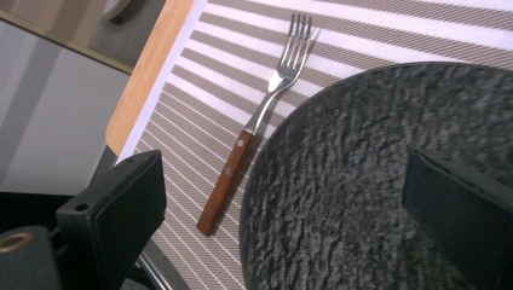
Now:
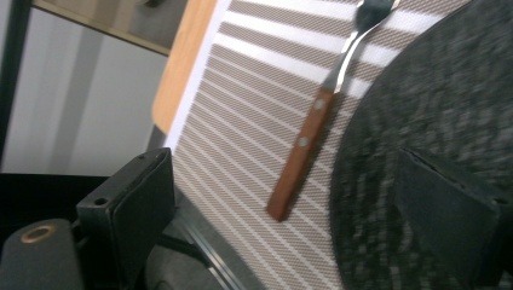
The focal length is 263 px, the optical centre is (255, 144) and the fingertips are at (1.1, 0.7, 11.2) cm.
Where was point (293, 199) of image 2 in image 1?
[219, 217]
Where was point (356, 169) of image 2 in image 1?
[261, 194]
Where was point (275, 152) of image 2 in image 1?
[208, 178]
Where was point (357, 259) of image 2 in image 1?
[258, 263]
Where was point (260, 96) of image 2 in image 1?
[201, 130]
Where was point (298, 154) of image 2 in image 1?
[223, 181]
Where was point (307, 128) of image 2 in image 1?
[231, 161]
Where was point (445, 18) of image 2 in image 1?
[325, 89]
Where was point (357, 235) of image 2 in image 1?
[259, 245]
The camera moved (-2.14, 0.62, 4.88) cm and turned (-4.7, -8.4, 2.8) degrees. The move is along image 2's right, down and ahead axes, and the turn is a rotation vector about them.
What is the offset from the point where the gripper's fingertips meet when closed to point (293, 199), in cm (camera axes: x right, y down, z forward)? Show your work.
Match in image 1: (219, 217)
Lens distortion: small
Corrected for the turn = (219, 217) rotated by (4.7, 8.4, -2.8) degrees = (261, 194)
Parallax in x = 261 - 293 = -32 px
Pixels from centre = 261 - 255 = 6 px
Depth = (focal length * move right - pixels from centre * move ahead) / parallax = (263 * (-2.14) - 6 * 4.88) / (-32) = (-562.82 - 29.28) / (-32) = -592.1 / (-32) = 18.5 cm
Right of the camera = (x - centre x) * depth / focal length = (293 - 255) * 18.5 / 263 = 2.7 cm
Down from the camera = (y - centre y) * depth / focal length = (199 - 144) * 18.5 / 263 = 3.9 cm
Offset = (right, down, depth) - fingertips = (2.7, 3.9, 18.5) - (1.1, 0.7, 11.2) = (1.6, 3.2, 7.3) cm
Between the fingers? no
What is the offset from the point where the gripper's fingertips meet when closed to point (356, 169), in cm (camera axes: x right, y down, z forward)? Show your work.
Match in image 1: (261, 194)
Lens distortion: small
Corrected for the turn = (261, 194) rotated by (4.7, 8.4, -2.8) degrees = (302, 171)
Parallax in x = 302 - 356 = -54 px
Pixels from centre = 302 - 255 = 47 px
Depth = (focal length * move right - pixels from centre * move ahead) / parallax = (263 * (-2.14) - 47 * 4.88) / (-54) = (-562.82 - 229.36) / (-54) = -792.18 / (-54) = 14.7 cm
Right of the camera = (x - centre x) * depth / focal length = (356 - 255) * 14.7 / 263 = 5.6 cm
Down from the camera = (y - centre y) * depth / focal length = (169 - 144) * 14.7 / 263 = 1.4 cm
Offset = (right, down, depth) - fingertips = (5.6, 1.4, 14.7) - (1.1, 0.7, 11.2) = (4.5, 0.7, 3.5) cm
Between the fingers? no
